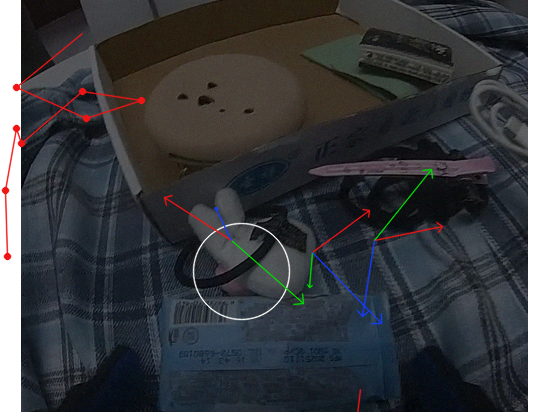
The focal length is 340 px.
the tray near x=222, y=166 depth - 12.7 cm
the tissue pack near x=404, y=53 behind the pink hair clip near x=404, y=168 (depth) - 5.3 cm
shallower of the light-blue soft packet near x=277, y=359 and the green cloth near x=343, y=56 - the light-blue soft packet
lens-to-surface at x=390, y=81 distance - 20.9 cm
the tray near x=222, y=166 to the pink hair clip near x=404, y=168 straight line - 7.8 cm
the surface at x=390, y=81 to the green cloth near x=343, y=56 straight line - 5.2 cm
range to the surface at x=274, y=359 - 9.6 cm
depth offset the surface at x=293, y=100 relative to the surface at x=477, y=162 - 2.4 cm
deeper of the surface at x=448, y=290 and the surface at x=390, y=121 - the surface at x=390, y=121
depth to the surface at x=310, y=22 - 29.0 cm
